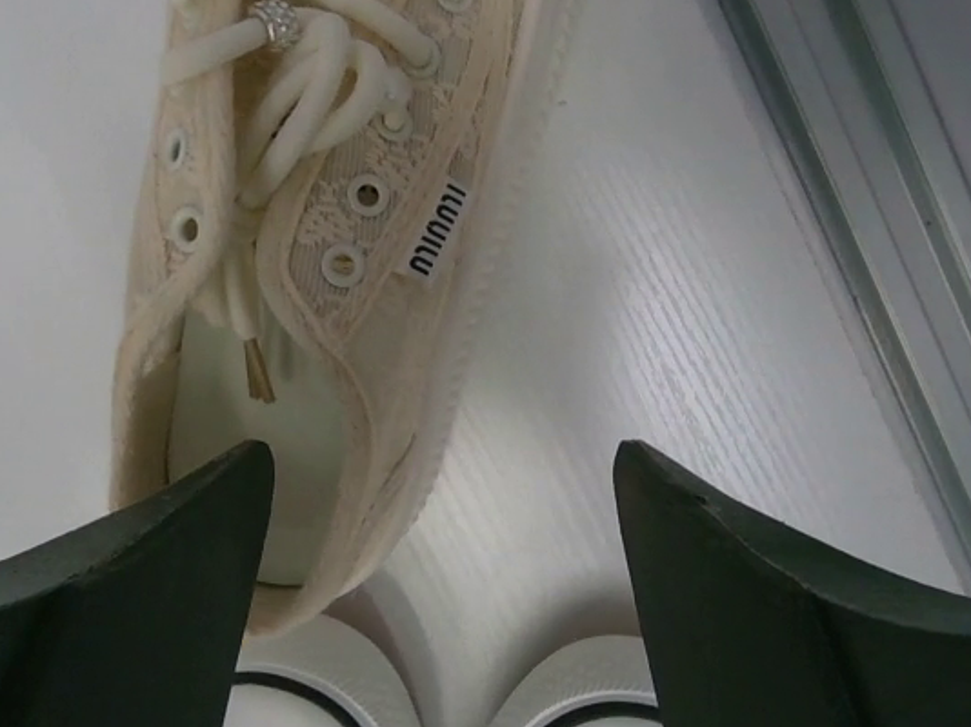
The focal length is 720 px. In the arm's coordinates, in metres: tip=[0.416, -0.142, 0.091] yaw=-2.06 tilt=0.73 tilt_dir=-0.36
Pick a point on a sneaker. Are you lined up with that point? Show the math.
Sneaker: at (360, 62)
Going straight down, the gripper lands at: (472, 386)
Error right in the image: about -0.016 m
Error up in the image: about 0.077 m
Image right, in the arm's axes = (cos(yaw), sin(yaw)) = (cos(-2.06), sin(-2.06)) = (-0.470, -0.883)
Image up, in the arm's axes = (-sin(yaw), cos(yaw)) = (0.883, -0.470)
Move = error right * image right + error up * image up = -0.016 * (-0.470, -0.883) + 0.077 * (0.883, -0.470) = (0.076, -0.022) m
Target = tip + move = (0.416, -0.142) + (0.076, -0.022) = (0.492, -0.164) m
Length of the move = sqrt(0.076^2 + (-0.022)^2) = 0.079 m
Lined up (within 0.02 m)? 0.079 >= 0.02, so no
